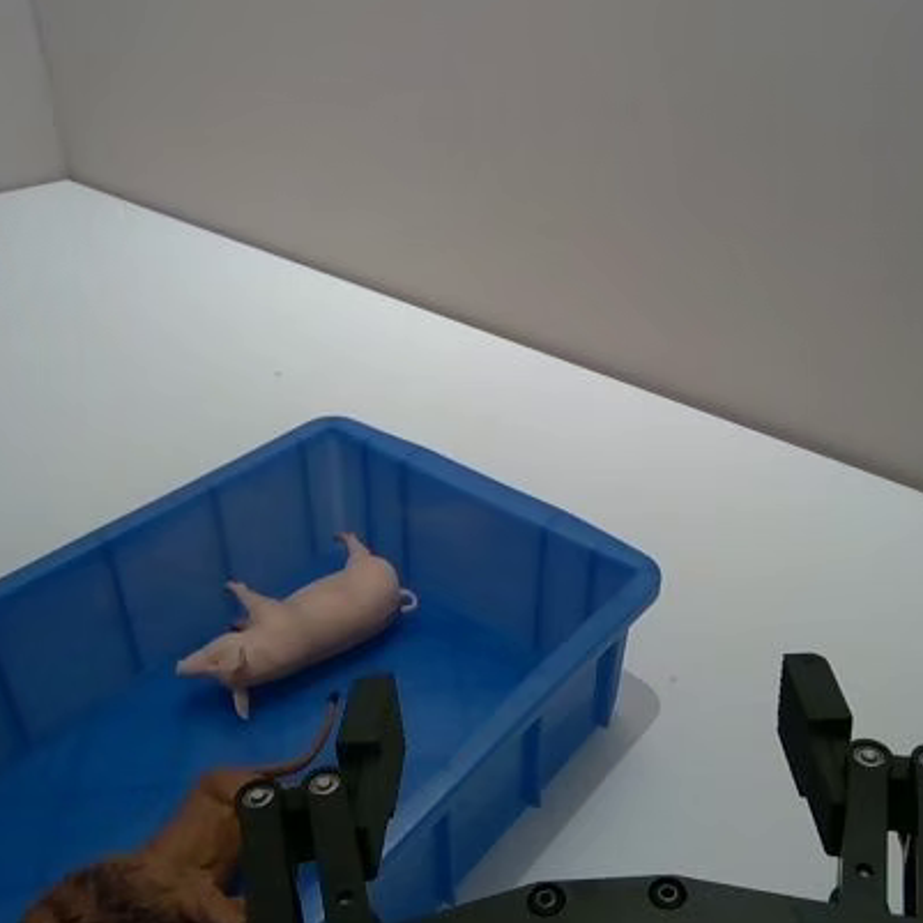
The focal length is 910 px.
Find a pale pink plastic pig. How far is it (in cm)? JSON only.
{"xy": [355, 601], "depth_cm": 37.2}
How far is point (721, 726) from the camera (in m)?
0.367
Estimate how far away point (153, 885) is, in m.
0.255
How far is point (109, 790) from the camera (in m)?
0.318
